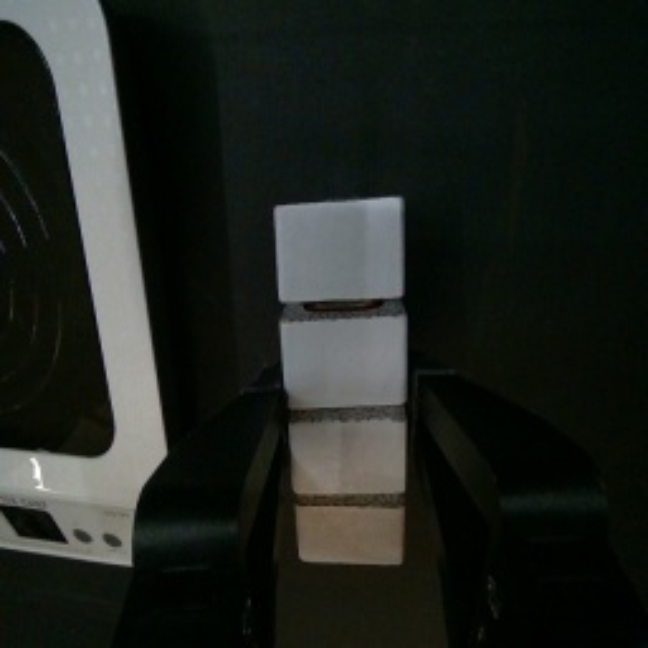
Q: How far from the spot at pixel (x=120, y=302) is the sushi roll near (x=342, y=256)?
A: 81 mm
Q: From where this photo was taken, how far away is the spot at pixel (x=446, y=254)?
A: 147 mm
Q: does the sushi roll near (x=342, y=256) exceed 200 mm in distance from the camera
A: no
